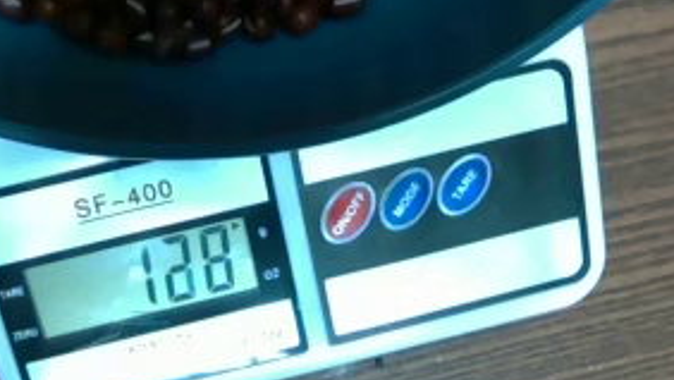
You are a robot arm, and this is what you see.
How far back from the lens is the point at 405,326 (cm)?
approximately 19.5 cm
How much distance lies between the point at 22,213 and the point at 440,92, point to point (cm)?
approximately 10.8 cm
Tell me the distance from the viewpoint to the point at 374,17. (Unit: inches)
approximately 6.0 in
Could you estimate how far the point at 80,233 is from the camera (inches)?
approximately 6.8 in
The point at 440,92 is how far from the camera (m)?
approximately 0.104 m
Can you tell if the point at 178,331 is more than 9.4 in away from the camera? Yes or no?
no
